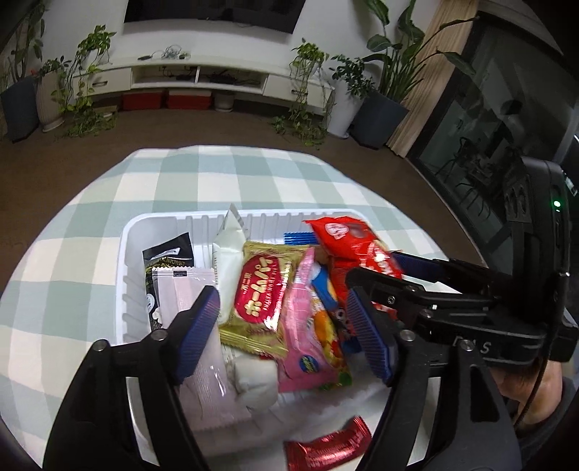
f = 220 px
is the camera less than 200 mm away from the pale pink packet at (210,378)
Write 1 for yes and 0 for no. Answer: 1
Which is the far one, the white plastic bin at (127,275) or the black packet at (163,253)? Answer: black packet
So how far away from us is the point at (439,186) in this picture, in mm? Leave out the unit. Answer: 1963
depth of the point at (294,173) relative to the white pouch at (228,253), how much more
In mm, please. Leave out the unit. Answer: 174
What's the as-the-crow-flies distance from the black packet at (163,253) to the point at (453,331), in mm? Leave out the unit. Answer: 203
